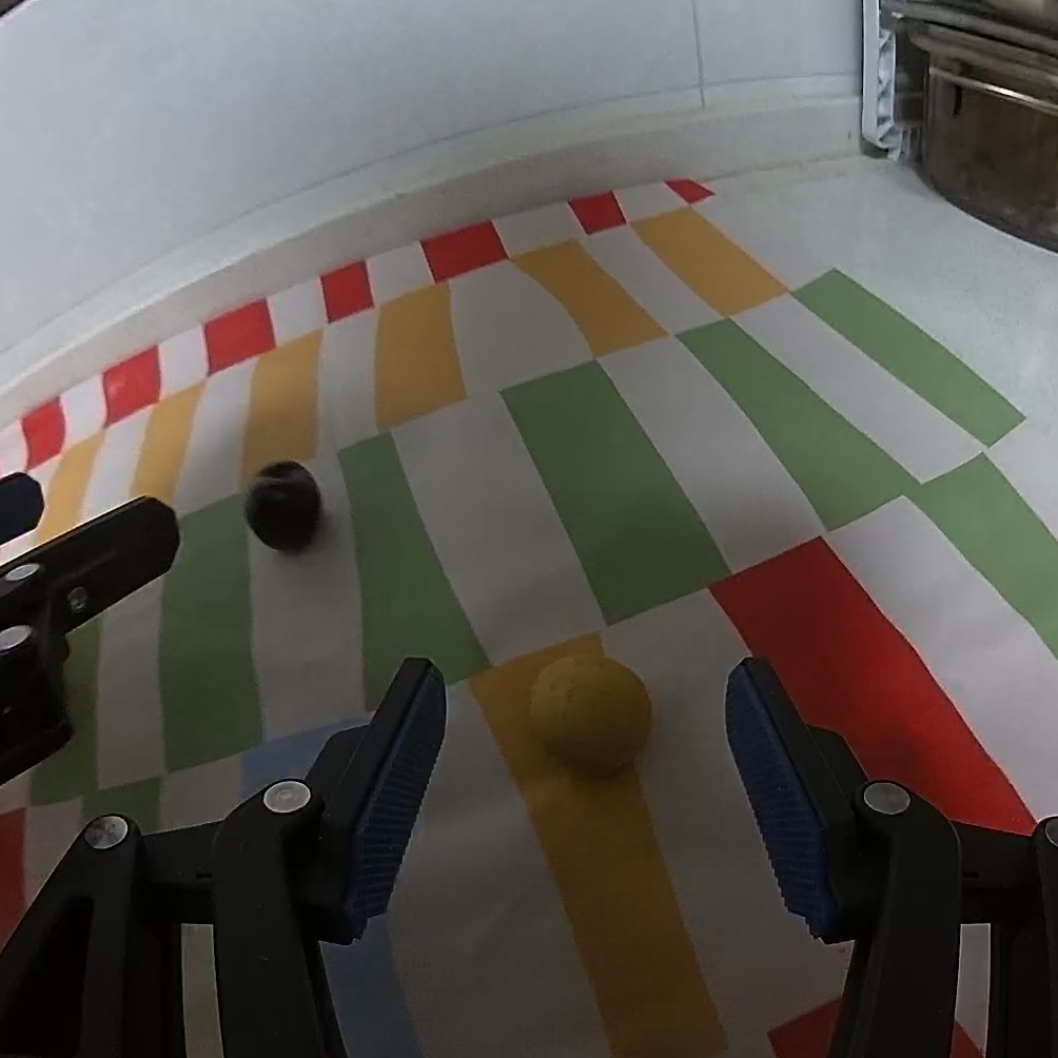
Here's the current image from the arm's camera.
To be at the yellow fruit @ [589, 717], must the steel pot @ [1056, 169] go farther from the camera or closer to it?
closer
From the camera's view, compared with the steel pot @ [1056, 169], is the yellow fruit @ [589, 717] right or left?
left
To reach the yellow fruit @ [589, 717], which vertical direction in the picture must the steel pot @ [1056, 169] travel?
down
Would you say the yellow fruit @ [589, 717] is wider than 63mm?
no
